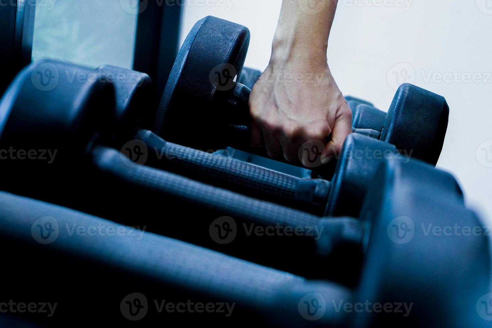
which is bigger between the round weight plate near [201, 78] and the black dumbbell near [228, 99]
The black dumbbell
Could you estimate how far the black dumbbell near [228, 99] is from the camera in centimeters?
45.7 centimetres
